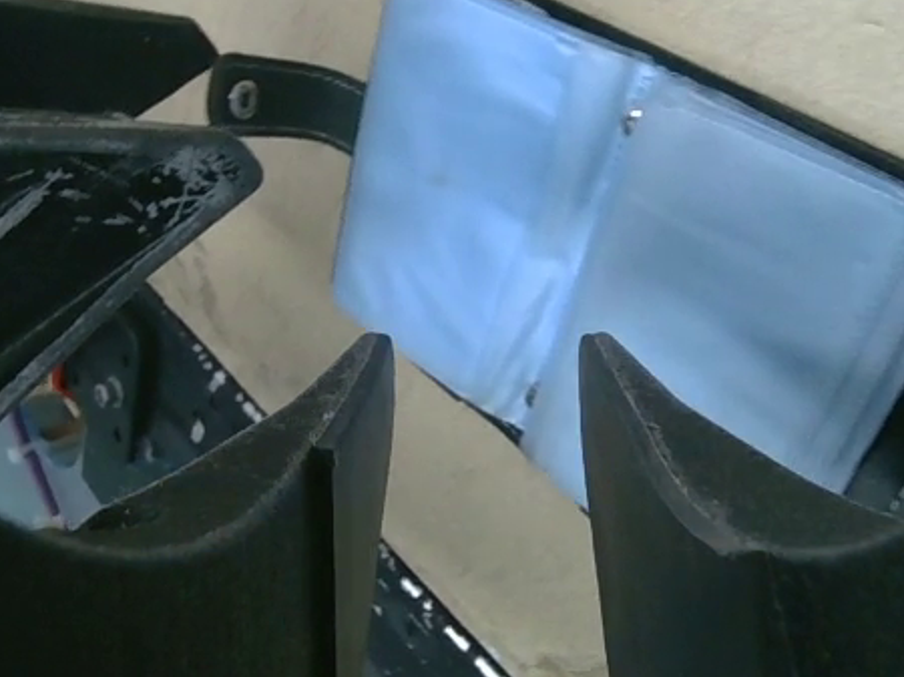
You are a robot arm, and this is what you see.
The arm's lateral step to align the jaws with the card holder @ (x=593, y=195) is 22 millimetres right.
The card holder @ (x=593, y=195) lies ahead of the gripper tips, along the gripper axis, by 42 millimetres.
